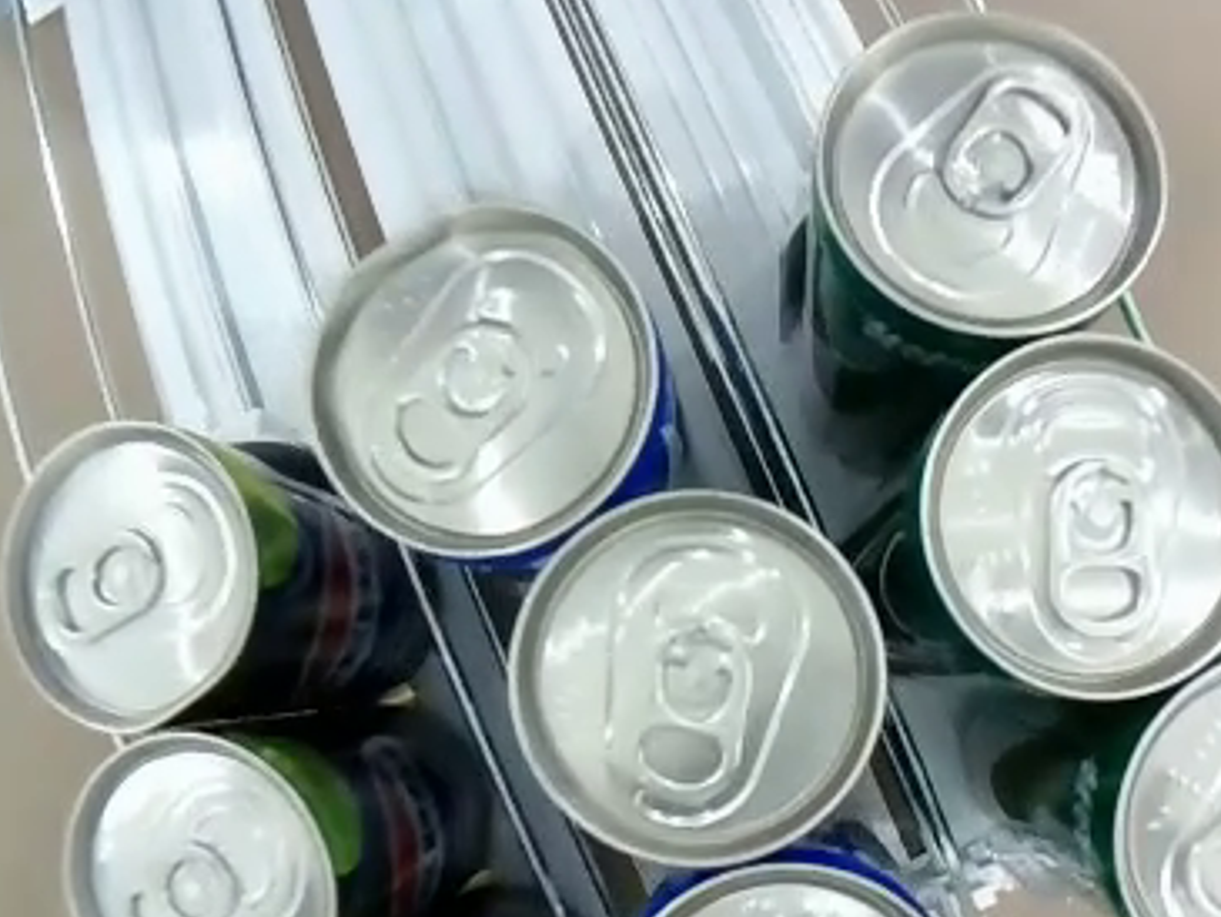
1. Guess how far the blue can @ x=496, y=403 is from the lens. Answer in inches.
Roughly 6.5 in.
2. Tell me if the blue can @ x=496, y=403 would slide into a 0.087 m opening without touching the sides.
Yes
